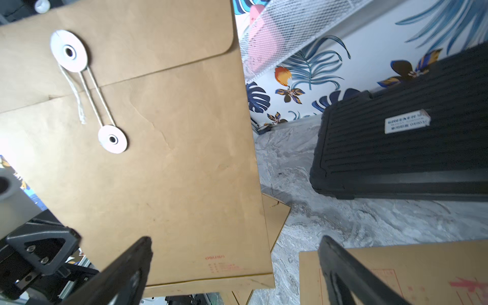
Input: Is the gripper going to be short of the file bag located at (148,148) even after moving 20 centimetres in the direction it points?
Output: No
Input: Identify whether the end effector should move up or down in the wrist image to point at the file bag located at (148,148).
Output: Up
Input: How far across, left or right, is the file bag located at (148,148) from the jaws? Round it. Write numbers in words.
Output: Left nine centimetres
